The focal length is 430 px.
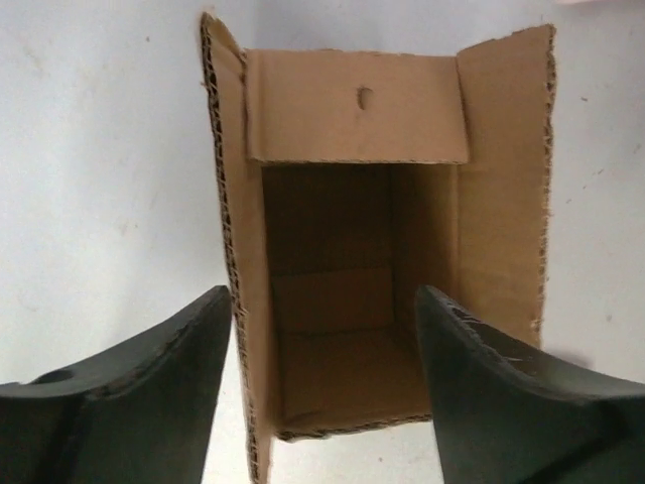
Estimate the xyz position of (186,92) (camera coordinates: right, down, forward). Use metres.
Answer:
(-0.093, -0.103, 0.300)

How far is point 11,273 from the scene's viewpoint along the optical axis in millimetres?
316

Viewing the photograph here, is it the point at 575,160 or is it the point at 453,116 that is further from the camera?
the point at 575,160

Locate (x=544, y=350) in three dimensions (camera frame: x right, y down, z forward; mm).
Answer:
(182, 89, 348)

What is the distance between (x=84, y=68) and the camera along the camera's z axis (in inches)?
11.57

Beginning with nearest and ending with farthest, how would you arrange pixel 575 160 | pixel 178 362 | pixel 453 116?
1. pixel 178 362
2. pixel 453 116
3. pixel 575 160

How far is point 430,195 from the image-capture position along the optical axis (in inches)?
9.68

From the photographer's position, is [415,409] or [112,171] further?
[112,171]

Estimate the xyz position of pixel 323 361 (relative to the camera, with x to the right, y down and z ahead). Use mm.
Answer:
(1, 76, 276)

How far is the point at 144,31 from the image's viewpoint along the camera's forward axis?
292 mm

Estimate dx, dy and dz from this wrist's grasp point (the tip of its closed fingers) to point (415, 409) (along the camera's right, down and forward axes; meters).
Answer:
(0.045, 0.063, 0.059)

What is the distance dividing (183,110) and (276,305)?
15.2cm

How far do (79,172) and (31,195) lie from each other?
3.7 centimetres

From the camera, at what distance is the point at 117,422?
6.9cm

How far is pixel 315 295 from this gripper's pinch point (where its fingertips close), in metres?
0.17

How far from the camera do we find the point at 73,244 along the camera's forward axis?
31.4cm

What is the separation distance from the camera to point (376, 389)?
235 mm

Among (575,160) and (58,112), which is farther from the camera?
(575,160)

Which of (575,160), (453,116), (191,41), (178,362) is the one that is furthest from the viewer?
(575,160)

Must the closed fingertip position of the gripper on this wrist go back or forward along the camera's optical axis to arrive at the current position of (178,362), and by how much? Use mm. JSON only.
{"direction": "back", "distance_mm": 53}

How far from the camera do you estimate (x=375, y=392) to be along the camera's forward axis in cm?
23.1

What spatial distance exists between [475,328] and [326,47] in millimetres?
252

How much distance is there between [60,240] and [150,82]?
13.0 centimetres

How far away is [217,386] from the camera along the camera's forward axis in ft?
0.42

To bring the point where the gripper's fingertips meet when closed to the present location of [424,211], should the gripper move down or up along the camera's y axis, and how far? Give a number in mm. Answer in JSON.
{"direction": "up", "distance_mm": 36}

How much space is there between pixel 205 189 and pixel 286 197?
0.193ft

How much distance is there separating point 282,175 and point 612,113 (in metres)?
0.25
